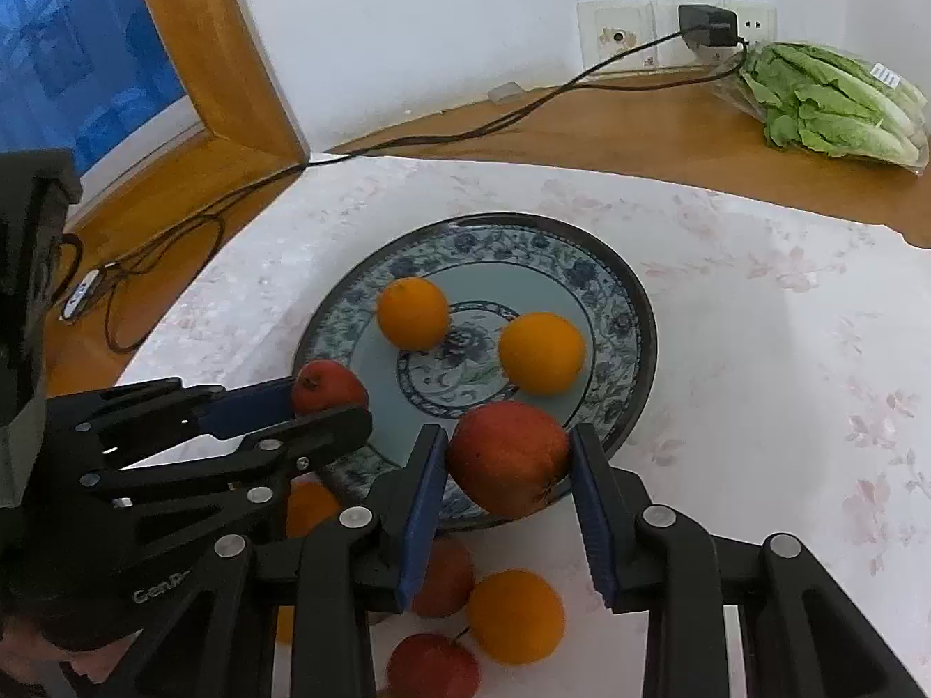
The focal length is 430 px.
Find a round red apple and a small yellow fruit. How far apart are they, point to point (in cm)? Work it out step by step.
Round red apple: at (325, 384), depth ≈ 15.3 cm
Small yellow fruit: at (542, 350), depth ≈ 16.7 cm
Difference across the image ≈ 8.4 cm
Depth difference = 16.7 − 15.3 = 1.4 cm
Total distance = √(difference across the image² + depth difference²) = √(8.4² + 1.4²) = 8.5 cm
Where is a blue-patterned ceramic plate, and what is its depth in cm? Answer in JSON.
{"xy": [499, 268], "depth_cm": 23.6}
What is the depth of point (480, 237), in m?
0.246
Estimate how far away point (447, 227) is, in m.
0.248
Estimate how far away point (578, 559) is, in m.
0.142
